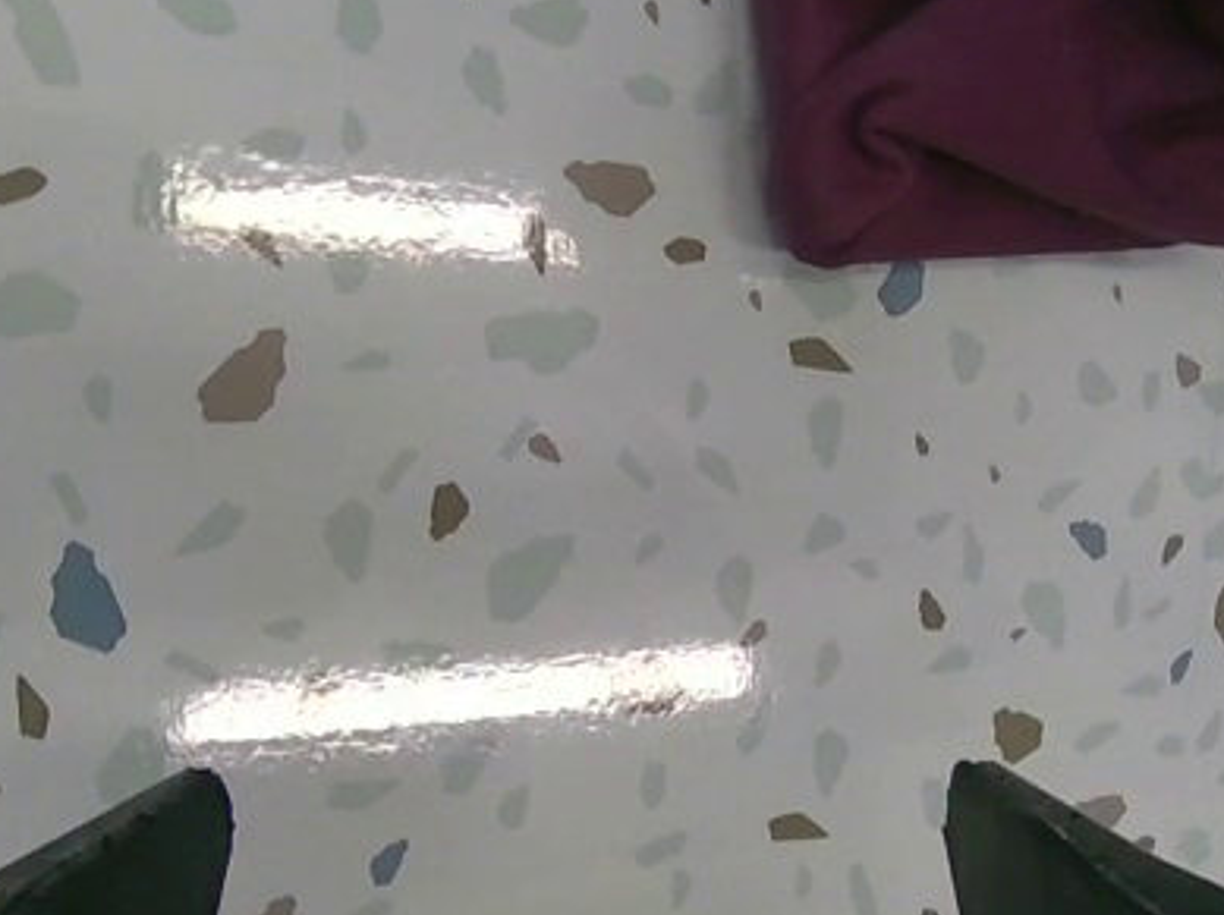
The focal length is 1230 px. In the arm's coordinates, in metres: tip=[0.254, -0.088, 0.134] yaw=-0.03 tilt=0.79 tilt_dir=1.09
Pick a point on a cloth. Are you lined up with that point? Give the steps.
Cloth: at (1008, 67)
Spot straight below the gripper: (372, 607)
Offset right in the image ≈ 0.130 m
Offset up in the image ≈ 0.115 m
Image right, in the arm's axes = (cos(yaw), sin(yaw)) = (cos(-0.03), sin(-0.03)) = (1.000, -0.030)
Image up, in the arm's axes = (-sin(yaw), cos(yaw)) = (0.030, 1.000)
Move = offset right × image right + offset up × image up = 0.130 × (1.000, -0.030) + 0.115 × (0.030, 1.000) = (0.133, 0.111) m
Goal = tip + move = (0.254, -0.088) + (0.133, 0.111) = (0.387, 0.023) m
Length of the move = √(0.133² + 0.111²) = 0.173 m
Lined up (within 0.02 m)? 0.173 ≥ 0.02, so no
